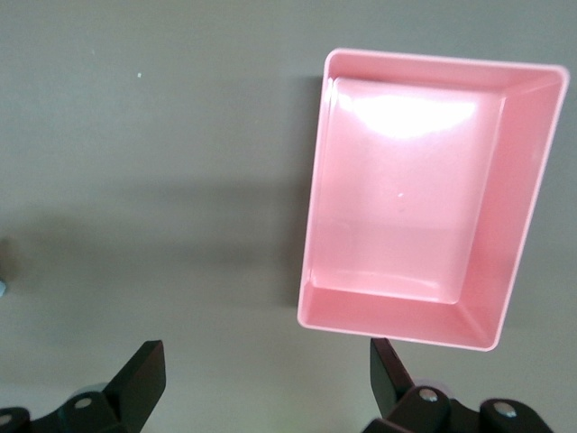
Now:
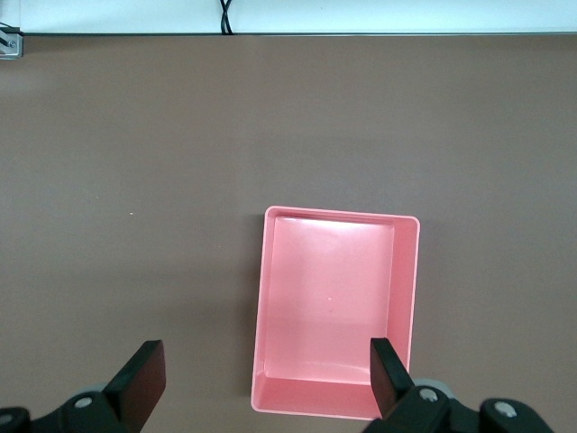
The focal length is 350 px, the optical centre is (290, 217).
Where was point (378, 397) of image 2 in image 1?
on the gripper
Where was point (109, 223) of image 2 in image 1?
[113, 91]
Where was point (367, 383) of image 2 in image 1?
[440, 300]
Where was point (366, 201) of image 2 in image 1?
[467, 57]
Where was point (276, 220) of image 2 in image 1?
[334, 85]
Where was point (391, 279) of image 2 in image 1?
[490, 171]
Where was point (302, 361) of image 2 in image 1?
[360, 270]
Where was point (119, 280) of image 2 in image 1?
[133, 165]
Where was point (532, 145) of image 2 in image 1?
out of view
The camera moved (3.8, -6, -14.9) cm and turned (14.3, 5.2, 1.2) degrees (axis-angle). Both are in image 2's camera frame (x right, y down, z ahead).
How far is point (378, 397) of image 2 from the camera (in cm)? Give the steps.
In image 1: it moves with the camera, so can't triangulate
Depth ≈ 13.3 cm
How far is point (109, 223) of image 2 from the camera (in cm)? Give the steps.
In image 1: (113, 91)
Lens distortion: small
Corrected for the turn = (113, 91) rotated by (-14.3, -5.2, -1.2) degrees = (81, 183)
Shift in y = 183 - 223 = -40 px
Pixels from centre = 183 - 217 = -34 px
Depth = (focal length × move down - pixels from centre × move ahead) / shift = (350 × (-6) - (-34) × (-14.9)) / (-40) = (-2100 - 506.6) / (-40) = -2606.6 / (-40) = 65.2 cm
